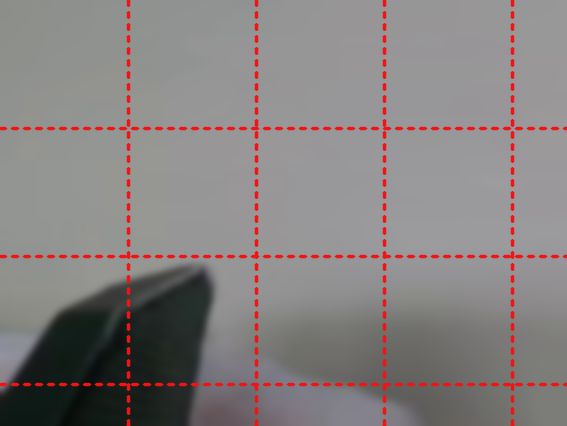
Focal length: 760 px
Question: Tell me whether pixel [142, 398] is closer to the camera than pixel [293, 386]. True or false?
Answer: true

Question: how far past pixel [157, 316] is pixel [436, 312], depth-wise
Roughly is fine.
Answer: Roughly 6 cm farther from the camera.

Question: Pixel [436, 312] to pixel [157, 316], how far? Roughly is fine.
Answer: Straight line: 7 cm.

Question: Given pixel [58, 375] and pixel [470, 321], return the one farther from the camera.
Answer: Pixel [470, 321] is more distant.

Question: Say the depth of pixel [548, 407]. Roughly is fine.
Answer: I'd estimate 12 cm.

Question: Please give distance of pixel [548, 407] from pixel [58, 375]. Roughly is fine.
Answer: I'd say 8 cm.

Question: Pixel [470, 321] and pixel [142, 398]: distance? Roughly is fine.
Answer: Just about 8 cm.

